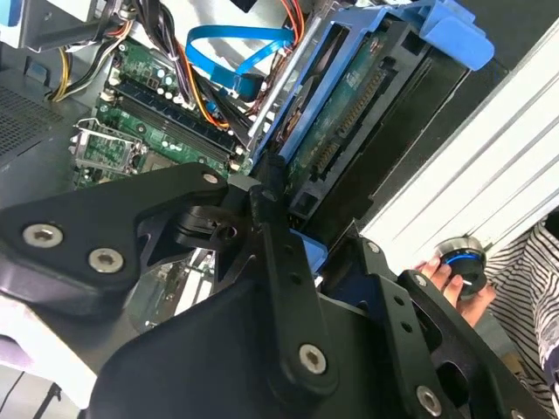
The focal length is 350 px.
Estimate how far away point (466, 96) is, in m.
0.196
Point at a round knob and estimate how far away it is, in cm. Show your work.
Pixel: (463, 261)
Edges: (452, 238), (479, 290)
Size in the image = √((479 − 452)² + (290 − 238)²) = 59 px
Actual size ≈ 7.3 cm
Distance from the camera = focal length × actual size / size in the image = 350 × 7.3 / 59 = 43.3 cm
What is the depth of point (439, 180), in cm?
42.2
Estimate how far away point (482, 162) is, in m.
0.406
